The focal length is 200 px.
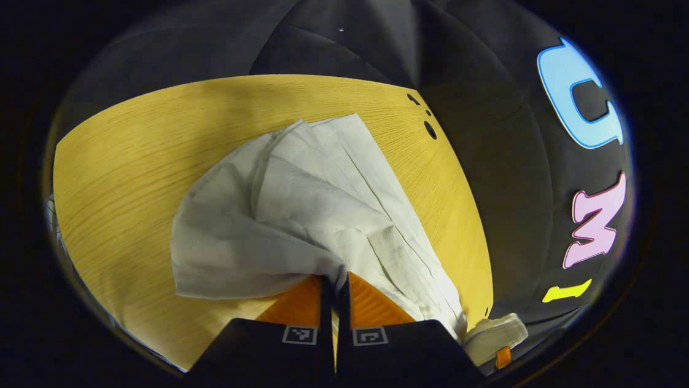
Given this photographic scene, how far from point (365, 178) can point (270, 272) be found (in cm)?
13.6

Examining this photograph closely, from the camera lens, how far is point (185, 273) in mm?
78

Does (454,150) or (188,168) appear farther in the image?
(454,150)

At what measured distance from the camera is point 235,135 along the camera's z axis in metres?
0.13

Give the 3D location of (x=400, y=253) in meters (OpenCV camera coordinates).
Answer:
(0.058, 0.069, 0.189)

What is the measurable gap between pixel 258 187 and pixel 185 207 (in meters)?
0.05

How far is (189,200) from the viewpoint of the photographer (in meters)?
0.10

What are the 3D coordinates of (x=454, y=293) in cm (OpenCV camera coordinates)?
(18.7, 19.3, 25.7)

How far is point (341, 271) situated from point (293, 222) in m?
0.05

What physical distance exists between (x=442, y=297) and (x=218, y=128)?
35.3 centimetres

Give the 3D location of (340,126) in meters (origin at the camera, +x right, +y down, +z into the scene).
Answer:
(-0.004, -0.083, 0.203)

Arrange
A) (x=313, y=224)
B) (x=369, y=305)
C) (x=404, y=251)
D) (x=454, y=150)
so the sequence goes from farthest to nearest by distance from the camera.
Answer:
(x=454, y=150) → (x=404, y=251) → (x=313, y=224) → (x=369, y=305)

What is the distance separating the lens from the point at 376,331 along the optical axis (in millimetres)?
58

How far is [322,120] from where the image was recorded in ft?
0.62

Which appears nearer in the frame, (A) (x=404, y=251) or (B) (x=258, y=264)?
(B) (x=258, y=264)

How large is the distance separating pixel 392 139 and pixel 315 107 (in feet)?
0.43

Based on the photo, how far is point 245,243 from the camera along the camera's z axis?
0.349ft

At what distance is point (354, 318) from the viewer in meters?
0.07

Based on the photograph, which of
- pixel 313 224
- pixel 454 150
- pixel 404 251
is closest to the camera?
pixel 313 224

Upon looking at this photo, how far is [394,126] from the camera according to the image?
29.5 cm

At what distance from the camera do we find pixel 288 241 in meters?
0.12

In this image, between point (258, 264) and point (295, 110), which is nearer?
point (258, 264)

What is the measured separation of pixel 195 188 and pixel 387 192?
18.5cm
